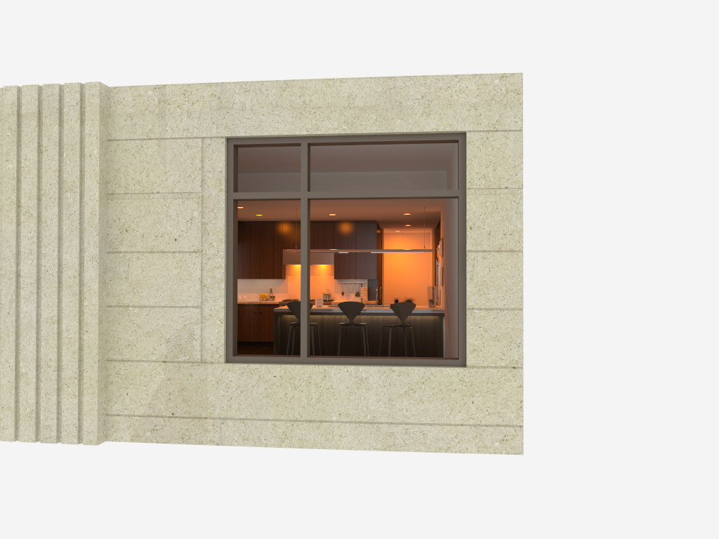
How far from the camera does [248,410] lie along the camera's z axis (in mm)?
5974

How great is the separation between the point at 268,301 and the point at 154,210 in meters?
6.82

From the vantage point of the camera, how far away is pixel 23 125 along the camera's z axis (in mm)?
6152

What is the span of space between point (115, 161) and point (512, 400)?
447cm

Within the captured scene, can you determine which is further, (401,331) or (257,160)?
(401,331)

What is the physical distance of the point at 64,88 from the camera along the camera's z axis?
6096mm

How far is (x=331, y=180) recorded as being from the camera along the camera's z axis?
368 inches

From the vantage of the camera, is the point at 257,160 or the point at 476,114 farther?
the point at 257,160

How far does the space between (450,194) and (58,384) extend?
4.24 metres

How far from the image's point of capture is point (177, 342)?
607cm

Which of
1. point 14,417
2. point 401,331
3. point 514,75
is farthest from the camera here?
point 401,331

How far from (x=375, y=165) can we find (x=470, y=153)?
3.17m

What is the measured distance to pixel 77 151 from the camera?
6.07 metres

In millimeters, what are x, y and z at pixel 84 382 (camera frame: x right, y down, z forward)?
(-2662, 1091, 6029)

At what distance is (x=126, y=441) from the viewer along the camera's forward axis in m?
6.13

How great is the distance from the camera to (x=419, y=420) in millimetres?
5795

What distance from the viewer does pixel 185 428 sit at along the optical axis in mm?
6049

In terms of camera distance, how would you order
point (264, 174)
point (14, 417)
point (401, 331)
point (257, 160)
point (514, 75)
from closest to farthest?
point (514, 75) → point (14, 417) → point (257, 160) → point (264, 174) → point (401, 331)

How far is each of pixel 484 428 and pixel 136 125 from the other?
4.44 m

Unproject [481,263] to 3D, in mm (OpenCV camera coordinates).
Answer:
(1126, -55, 5758)

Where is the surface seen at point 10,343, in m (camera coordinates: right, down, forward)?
(-3.45, 0.73, 6.15)

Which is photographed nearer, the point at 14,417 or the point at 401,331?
the point at 14,417

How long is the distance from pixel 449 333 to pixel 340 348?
2.38 m
